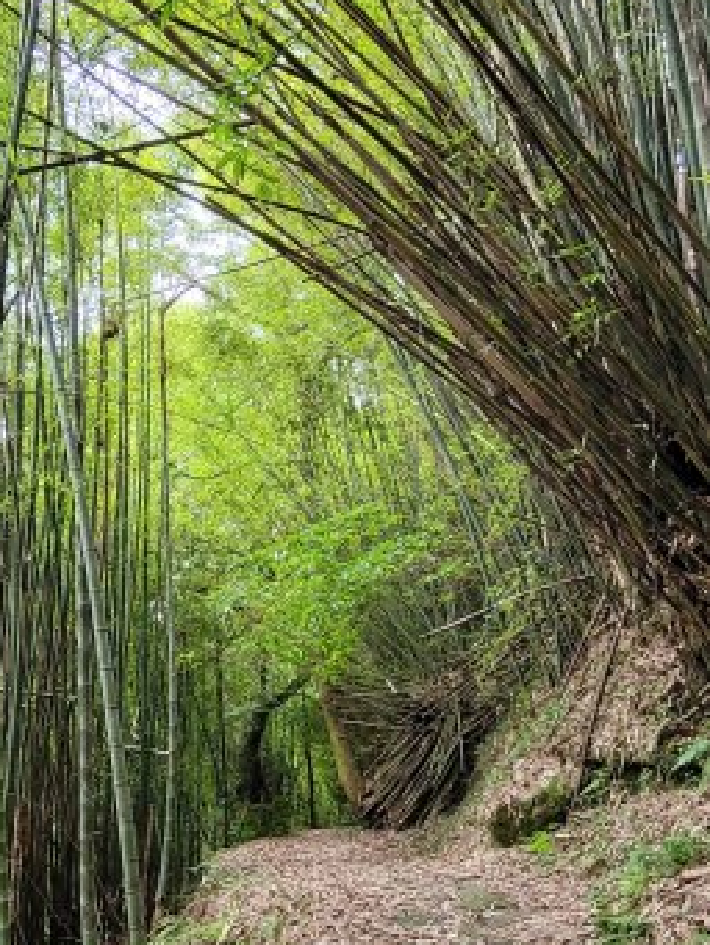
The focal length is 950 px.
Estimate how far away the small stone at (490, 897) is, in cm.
278.2
